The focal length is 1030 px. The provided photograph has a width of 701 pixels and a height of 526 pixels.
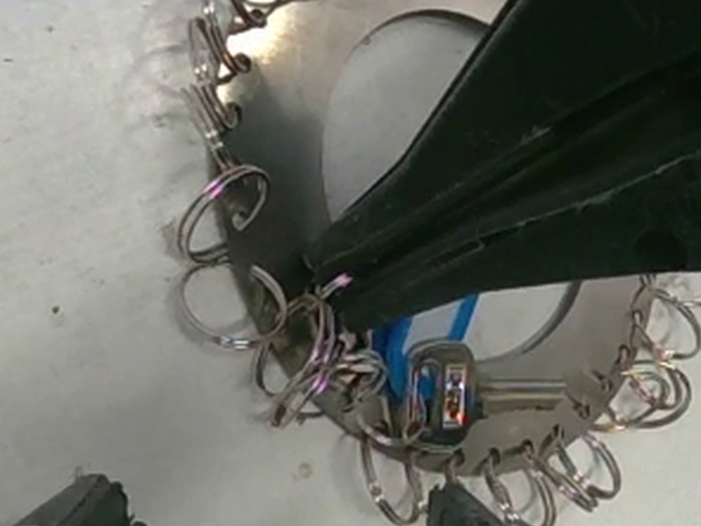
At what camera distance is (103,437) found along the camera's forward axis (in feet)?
0.63

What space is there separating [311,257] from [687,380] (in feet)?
0.46

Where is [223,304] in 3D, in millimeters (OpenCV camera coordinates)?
(-26, 9, 212)

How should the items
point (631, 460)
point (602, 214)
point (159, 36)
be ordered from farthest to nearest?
point (631, 460)
point (159, 36)
point (602, 214)

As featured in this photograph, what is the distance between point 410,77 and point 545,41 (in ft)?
0.34

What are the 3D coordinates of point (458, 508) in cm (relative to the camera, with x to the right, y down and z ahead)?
(1.3, 3.1, 12.7)

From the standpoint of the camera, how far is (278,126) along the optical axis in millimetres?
228

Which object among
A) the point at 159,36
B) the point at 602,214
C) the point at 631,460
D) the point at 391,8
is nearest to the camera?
the point at 602,214

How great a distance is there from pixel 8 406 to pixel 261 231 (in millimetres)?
66

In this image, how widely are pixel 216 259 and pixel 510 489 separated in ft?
0.32

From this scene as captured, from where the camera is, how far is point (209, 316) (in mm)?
210

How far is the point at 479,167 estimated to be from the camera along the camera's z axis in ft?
0.56

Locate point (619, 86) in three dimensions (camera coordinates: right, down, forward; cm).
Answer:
(3.7, -2.4, 14.5)

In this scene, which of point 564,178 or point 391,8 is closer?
point 564,178

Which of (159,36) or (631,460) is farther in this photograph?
(631,460)

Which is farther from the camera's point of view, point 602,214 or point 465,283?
point 465,283

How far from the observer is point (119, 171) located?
204 millimetres

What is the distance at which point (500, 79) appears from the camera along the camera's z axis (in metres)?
0.16

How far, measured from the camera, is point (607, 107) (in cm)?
15.4

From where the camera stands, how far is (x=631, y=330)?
0.936 feet

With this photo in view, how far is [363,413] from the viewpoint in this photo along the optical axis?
0.744ft

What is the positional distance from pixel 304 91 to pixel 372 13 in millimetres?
30

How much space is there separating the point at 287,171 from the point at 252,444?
0.197 ft
